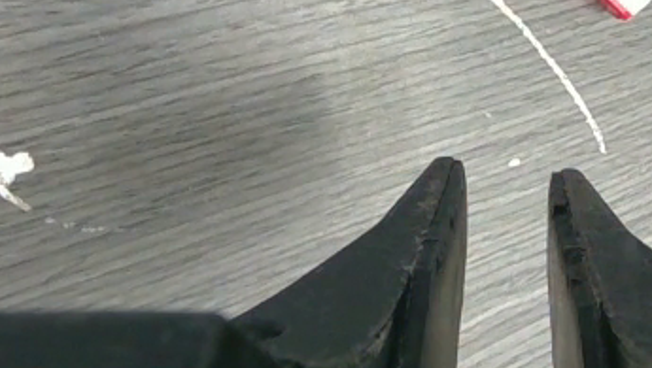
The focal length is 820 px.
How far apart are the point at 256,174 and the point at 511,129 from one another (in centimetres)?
6.5

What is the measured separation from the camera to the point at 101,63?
0.160m

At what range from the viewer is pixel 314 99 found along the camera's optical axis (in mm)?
178

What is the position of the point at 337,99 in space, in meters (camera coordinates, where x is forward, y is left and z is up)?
(0.181, -0.003, 0.019)

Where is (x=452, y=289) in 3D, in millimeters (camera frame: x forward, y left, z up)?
(119, -18, -15)

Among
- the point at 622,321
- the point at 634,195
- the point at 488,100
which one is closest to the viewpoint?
the point at 622,321

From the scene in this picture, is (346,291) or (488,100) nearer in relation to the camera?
(346,291)

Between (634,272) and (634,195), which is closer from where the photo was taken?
(634,272)

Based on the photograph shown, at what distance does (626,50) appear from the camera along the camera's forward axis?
21.1 cm

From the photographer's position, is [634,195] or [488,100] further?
[634,195]

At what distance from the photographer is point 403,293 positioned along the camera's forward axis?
8.7cm

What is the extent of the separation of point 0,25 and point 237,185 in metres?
0.053

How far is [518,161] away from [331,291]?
127 mm

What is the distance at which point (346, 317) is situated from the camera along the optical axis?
8.1cm

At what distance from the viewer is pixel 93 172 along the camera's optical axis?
0.542 ft

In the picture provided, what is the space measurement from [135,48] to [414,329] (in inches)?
3.93

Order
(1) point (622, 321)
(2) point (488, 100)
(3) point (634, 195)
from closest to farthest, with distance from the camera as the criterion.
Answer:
(1) point (622, 321), (2) point (488, 100), (3) point (634, 195)

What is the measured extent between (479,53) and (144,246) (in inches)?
3.31

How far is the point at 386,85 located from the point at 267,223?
3.9 cm

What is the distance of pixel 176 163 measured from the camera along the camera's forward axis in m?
0.171

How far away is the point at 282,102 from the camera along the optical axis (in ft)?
0.577

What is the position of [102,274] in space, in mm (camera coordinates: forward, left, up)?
(172, 41, -17)

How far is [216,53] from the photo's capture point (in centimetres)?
16.7
